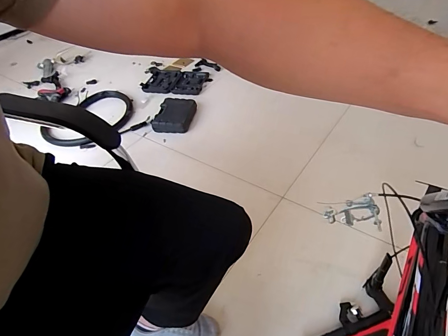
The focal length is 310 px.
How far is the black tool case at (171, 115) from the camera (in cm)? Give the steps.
Edges: (151, 119), (193, 119)
True size ≈ 21.8 cm
Size in pixels = 193 − 151 = 42 px
Distance = focal length × true size / size in pixels = 310 × 21.8 / 42 = 160.9 cm
